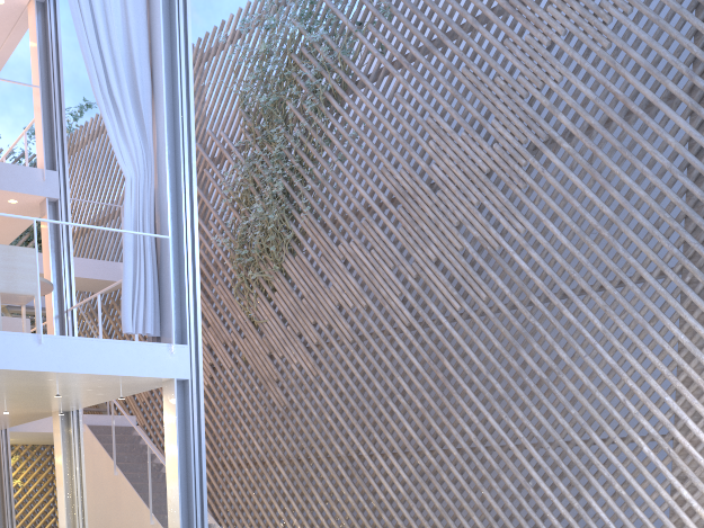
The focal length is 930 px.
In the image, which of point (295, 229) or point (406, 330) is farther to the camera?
point (295, 229)

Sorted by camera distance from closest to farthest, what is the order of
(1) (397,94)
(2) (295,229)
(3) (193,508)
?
(3) (193,508) < (1) (397,94) < (2) (295,229)

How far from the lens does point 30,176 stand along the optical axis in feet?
21.3

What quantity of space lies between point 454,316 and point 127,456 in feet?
11.6

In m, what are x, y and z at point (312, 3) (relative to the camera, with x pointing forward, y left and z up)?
(7.32, 0.28, 1.57)

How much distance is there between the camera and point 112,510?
7707 mm

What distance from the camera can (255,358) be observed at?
24.0ft

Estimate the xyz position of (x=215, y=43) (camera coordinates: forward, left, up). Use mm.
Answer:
(8253, 1054, 1540)

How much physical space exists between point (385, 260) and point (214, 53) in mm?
2746

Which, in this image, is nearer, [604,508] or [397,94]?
[604,508]

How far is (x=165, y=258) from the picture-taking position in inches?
193

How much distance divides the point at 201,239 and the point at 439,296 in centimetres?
274

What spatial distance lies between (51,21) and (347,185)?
2089mm

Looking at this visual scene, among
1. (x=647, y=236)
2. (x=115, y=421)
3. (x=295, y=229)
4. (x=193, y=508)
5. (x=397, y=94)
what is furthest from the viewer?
(x=115, y=421)

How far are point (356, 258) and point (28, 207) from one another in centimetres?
221

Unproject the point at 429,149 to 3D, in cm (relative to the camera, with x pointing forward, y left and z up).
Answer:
(621, -45, 60)

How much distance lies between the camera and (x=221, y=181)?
802 cm

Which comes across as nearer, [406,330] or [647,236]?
[647,236]

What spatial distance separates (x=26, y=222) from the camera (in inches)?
277

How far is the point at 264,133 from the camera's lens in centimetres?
743

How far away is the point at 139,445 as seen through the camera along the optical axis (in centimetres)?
823

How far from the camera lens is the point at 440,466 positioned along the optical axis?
574 centimetres

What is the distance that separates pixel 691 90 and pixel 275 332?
318 cm
